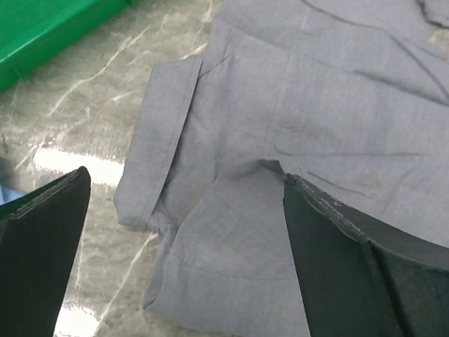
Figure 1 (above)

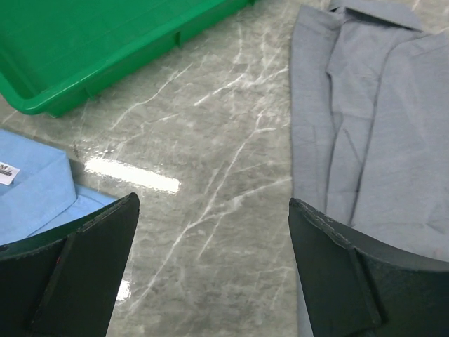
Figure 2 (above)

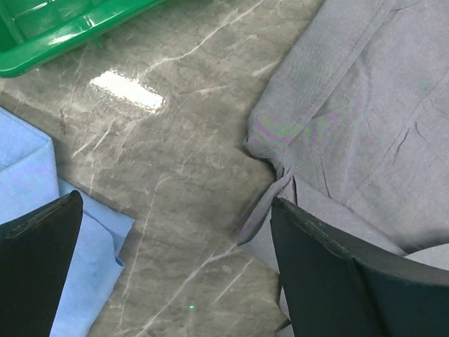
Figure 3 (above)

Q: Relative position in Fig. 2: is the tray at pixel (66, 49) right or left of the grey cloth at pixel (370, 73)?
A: left
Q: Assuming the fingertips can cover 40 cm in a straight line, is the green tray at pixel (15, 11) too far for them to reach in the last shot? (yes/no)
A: no
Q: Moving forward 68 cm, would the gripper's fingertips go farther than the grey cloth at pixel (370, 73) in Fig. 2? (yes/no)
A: yes
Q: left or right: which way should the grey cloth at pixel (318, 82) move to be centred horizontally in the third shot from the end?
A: left
